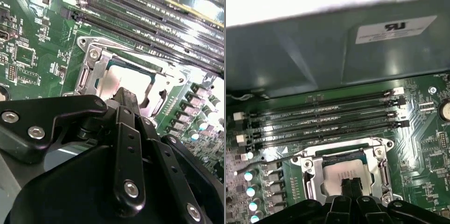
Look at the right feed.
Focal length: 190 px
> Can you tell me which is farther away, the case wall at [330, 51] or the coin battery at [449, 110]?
My answer is the coin battery.
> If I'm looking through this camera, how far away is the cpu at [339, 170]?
Maybe 17.4 cm.
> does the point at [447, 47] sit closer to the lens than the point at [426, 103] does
yes
